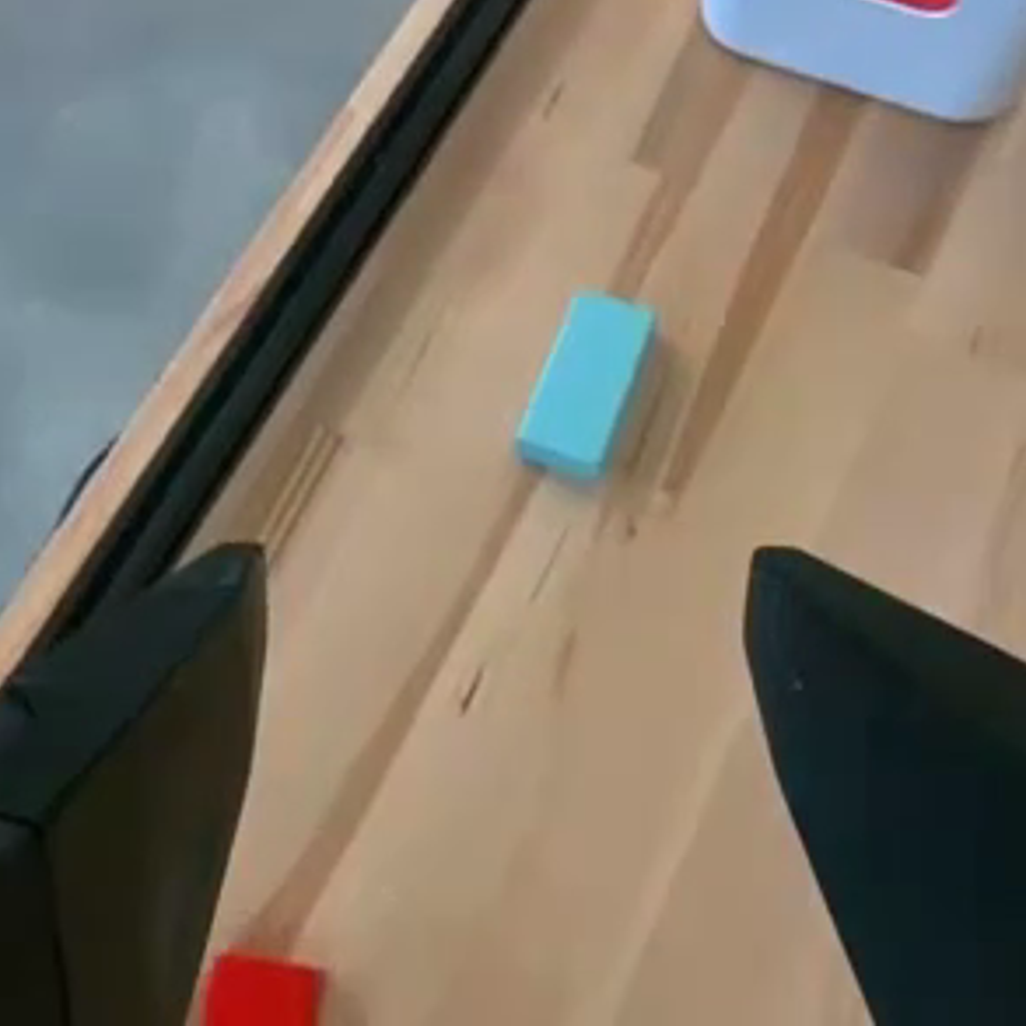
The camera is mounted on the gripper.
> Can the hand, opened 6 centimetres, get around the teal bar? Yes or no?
yes
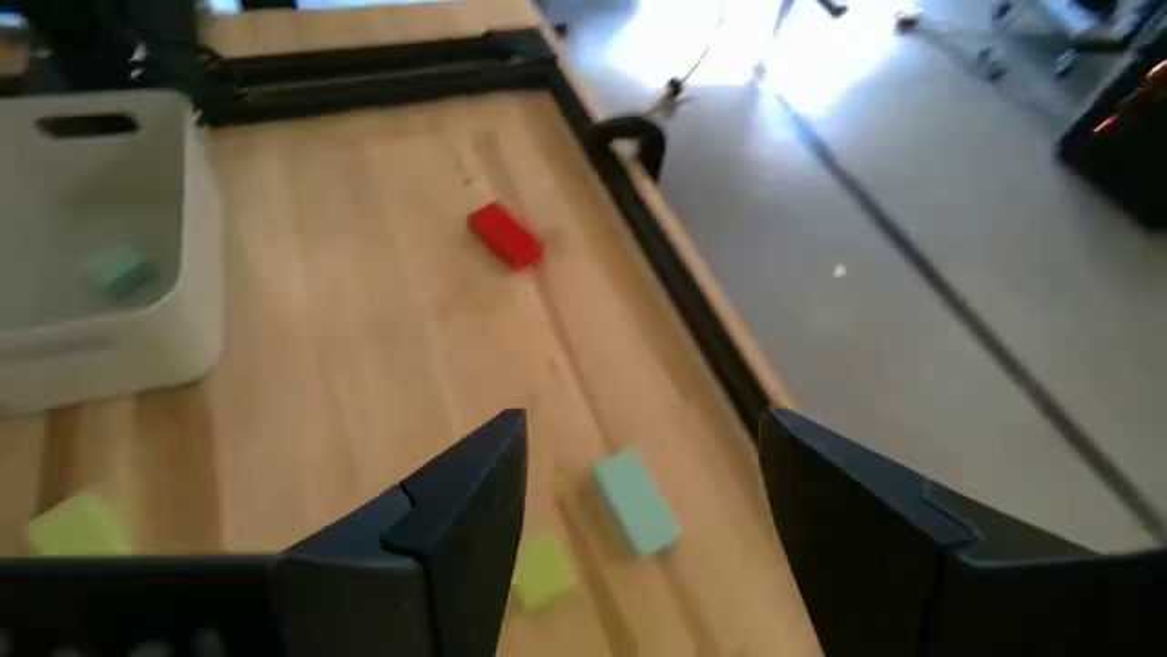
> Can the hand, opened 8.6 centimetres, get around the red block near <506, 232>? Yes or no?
yes
